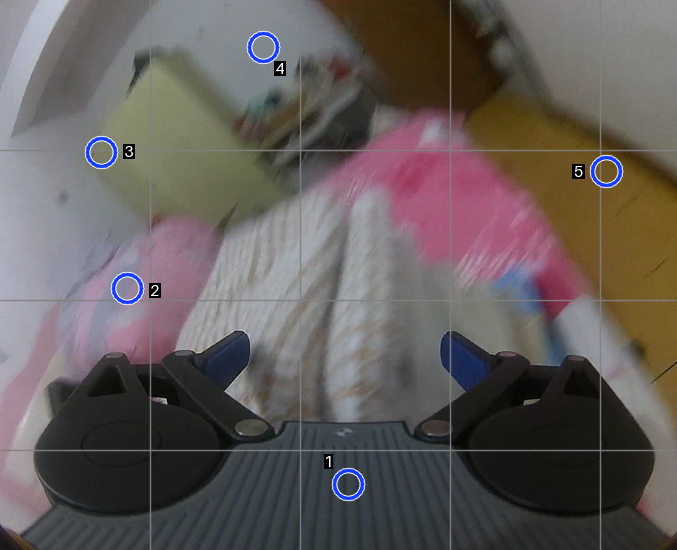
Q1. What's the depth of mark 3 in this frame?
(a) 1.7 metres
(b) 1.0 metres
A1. (a) 1.7 metres

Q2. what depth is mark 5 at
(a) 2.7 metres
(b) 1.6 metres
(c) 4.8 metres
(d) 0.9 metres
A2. (d) 0.9 metres

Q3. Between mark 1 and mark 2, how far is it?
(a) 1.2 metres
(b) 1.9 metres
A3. (a) 1.2 metres

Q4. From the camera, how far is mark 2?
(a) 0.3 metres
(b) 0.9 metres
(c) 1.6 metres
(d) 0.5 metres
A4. (b) 0.9 metres

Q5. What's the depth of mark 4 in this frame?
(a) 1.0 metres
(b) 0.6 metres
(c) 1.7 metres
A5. (c) 1.7 metres

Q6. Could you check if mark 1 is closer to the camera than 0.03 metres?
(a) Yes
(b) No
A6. (b) No

